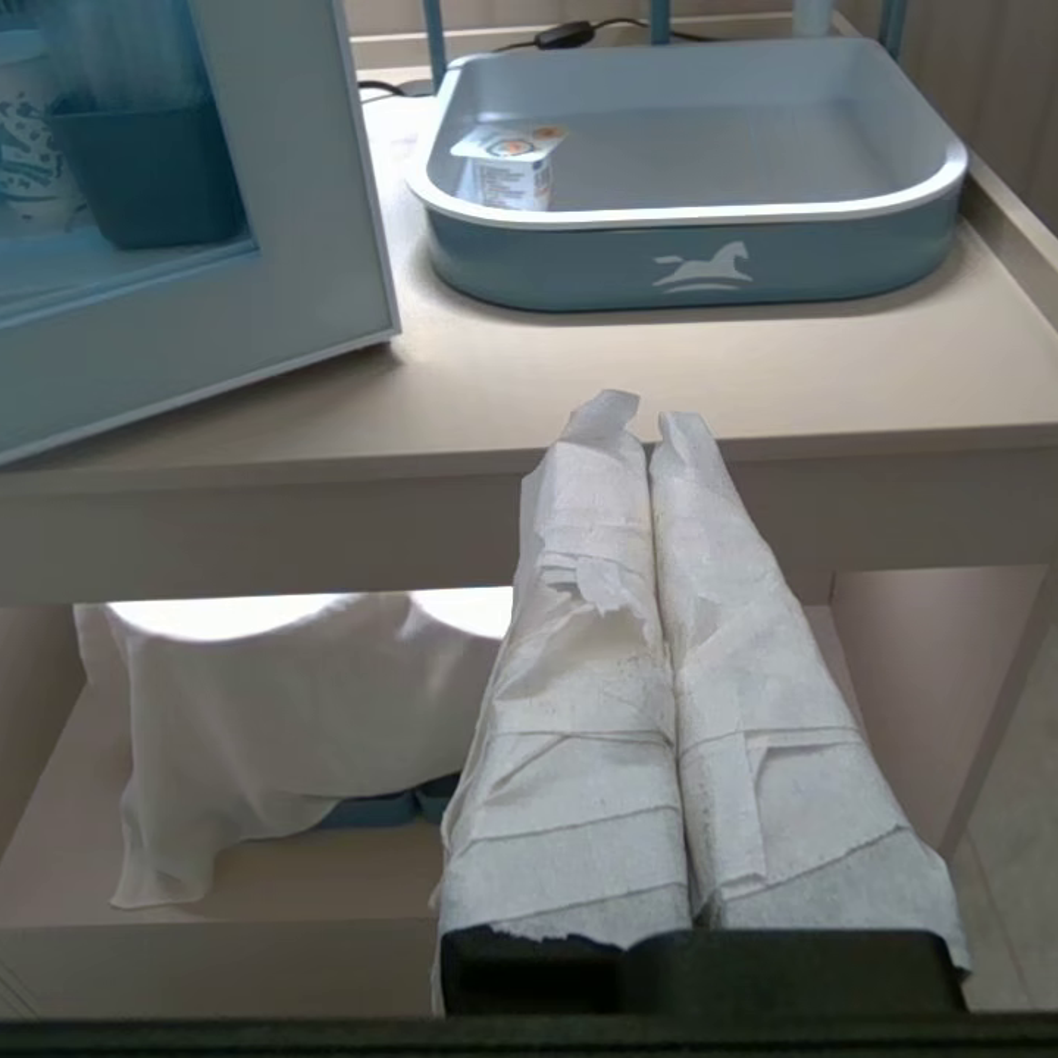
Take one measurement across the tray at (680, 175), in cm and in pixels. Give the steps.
Physical span ≈ 33.0 cm
Endpoints: (415, 191), (968, 158)
Span in the image = √((968 - 415)² + (191 - 158)²) = 554 px
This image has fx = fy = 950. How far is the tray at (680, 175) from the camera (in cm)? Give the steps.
Distance from the camera = focal length · physical span / span in the image = 950 · 33.0 / 554 = 56.6 cm
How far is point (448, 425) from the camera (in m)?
0.481
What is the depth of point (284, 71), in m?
0.431
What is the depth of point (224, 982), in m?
0.885
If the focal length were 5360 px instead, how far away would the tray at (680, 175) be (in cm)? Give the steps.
Distance from the camera = focal length · physical span / span in the image = 5360 · 33.0 / 554 = 319.3 cm
